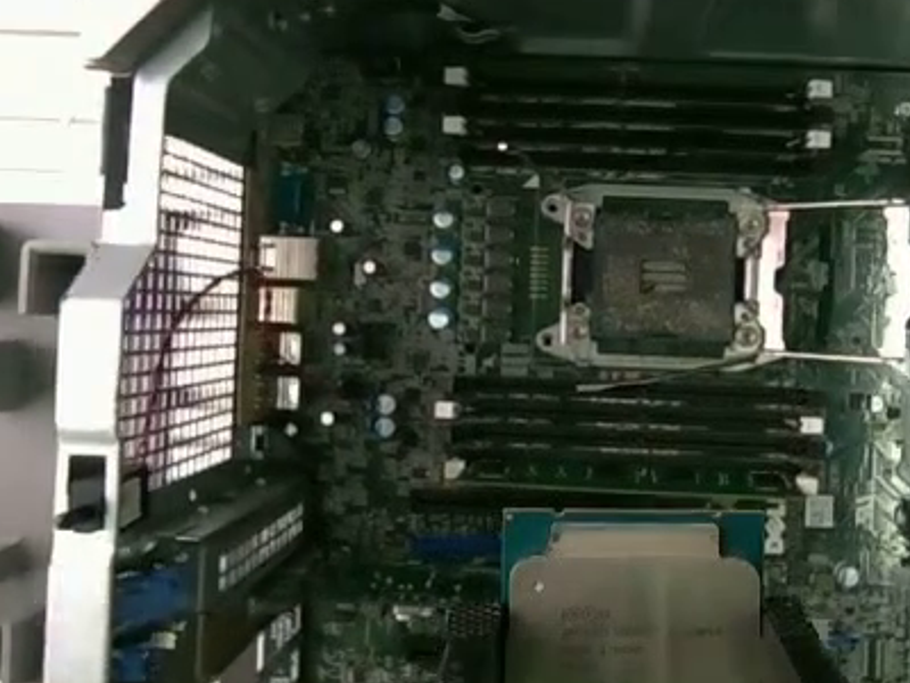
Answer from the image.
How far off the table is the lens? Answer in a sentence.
It's 39.3 centimeters up.
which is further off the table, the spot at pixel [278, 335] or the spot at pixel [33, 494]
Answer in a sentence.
The spot at pixel [278, 335] is higher.
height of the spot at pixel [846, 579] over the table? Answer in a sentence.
It's 1.8 centimeters up.
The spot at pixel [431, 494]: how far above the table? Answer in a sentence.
It's 2.0 centimeters up.
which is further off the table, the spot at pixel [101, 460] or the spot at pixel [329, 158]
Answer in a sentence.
The spot at pixel [101, 460] is higher.
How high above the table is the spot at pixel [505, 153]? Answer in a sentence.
It's 1.9 centimeters up.
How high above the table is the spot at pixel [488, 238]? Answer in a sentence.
It's 2.2 centimeters up.
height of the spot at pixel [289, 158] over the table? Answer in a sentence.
It's 2.2 centimeters up.
